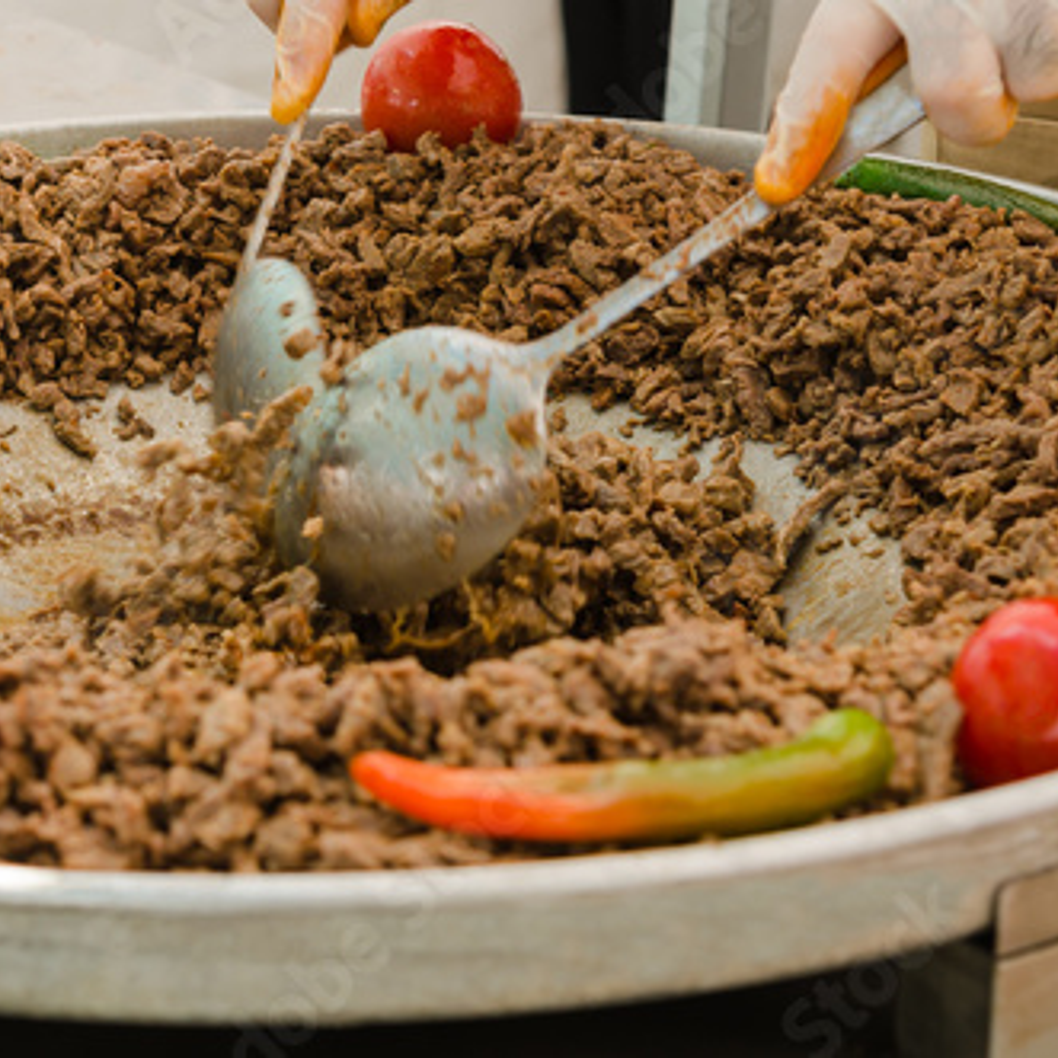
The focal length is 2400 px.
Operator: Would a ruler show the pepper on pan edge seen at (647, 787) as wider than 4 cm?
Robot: Nope.
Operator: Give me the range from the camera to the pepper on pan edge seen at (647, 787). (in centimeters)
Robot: 63.5
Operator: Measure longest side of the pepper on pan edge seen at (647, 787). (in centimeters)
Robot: 14.0
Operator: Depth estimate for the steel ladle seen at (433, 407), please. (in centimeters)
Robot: 85.4
